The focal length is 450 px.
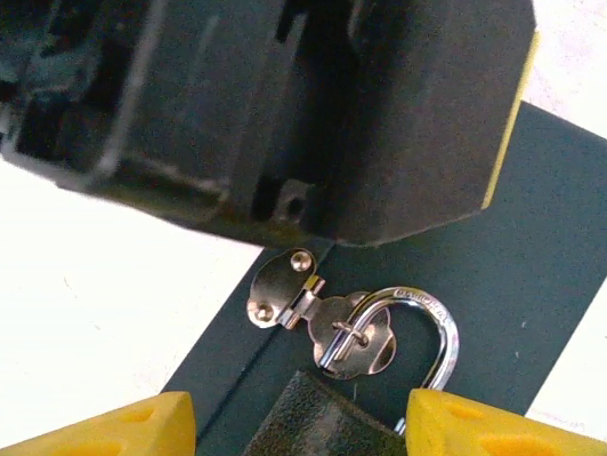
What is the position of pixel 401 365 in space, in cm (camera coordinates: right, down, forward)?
(2.4, 3.3, 10.8)

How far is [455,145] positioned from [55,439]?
0.078m

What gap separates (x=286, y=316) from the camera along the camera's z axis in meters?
0.112

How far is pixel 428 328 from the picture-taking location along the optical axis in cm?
11.0

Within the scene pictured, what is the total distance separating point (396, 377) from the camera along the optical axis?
0.108 m

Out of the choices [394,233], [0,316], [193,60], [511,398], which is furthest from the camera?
[0,316]

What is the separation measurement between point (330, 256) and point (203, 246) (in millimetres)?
161

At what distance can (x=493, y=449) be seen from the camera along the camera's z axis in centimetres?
6.9

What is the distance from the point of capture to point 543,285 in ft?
0.361

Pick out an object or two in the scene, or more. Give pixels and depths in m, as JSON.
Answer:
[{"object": "small metal hasp", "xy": [302, 295], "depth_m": 0.113}]

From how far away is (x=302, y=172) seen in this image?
0.061 m

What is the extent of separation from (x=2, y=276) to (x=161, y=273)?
111 mm

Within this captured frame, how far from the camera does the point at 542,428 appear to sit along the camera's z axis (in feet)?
0.233

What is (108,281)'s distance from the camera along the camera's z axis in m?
0.267

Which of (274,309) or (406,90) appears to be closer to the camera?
(406,90)

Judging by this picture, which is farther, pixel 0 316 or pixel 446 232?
pixel 0 316

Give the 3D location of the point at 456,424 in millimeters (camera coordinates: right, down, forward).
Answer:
(25, 32, 72)
